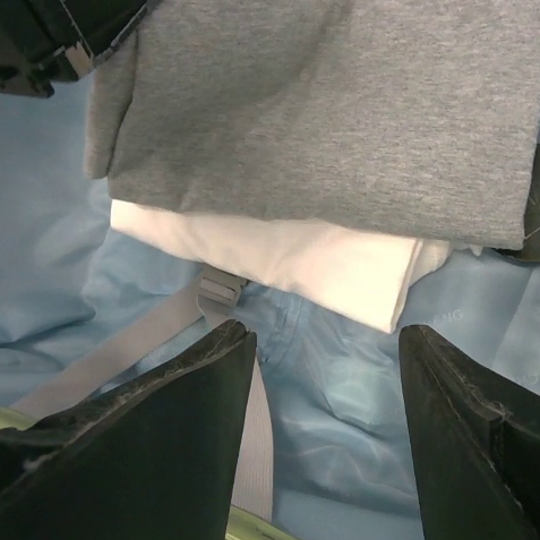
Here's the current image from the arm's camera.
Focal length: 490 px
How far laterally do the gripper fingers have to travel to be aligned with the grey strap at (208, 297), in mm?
Just about 78 mm to the left.
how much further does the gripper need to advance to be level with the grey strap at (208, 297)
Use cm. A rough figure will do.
The grey strap at (208, 297) is 11 cm ahead.
